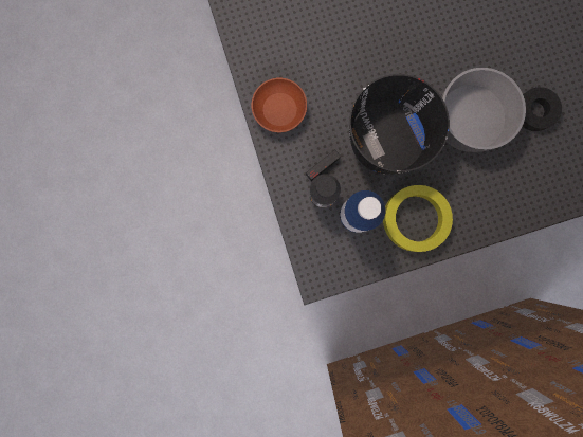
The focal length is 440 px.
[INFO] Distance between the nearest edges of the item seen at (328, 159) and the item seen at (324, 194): 0.006 meters
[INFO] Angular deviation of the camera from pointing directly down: 4°
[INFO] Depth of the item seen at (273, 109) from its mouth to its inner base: 0.024 meters
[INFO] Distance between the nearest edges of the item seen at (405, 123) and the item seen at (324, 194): 0.050 meters
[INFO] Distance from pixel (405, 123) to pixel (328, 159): 0.145 meters
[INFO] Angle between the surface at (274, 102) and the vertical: 90°
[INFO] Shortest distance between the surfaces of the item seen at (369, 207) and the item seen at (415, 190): 0.014 meters
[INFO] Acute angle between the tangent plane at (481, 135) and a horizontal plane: 0°
